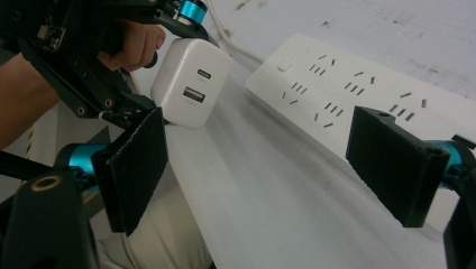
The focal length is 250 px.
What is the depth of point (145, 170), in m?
0.091
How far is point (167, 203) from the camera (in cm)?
43.0
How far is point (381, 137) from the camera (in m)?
0.088
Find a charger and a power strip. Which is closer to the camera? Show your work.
Charger: pixel (193, 70), depth ~ 13.8 cm
Power strip: pixel (314, 81), depth ~ 23.2 cm
Depths: 13.8 < 23.2
Closer to the camera: charger
